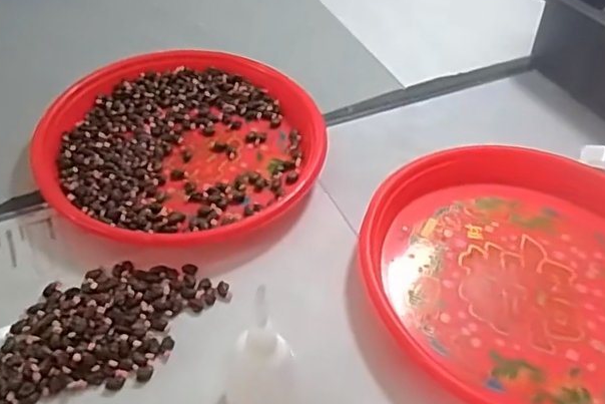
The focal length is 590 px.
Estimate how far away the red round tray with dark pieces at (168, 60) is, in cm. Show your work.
Edges: (29, 148), (328, 148)
Physical size ~ 26.3 cm
Size in pixels = 328 - 29 = 299 px
Distance = focal length * physical size / size in pixels = 590 * 26.3 / 299 = 51.9 cm
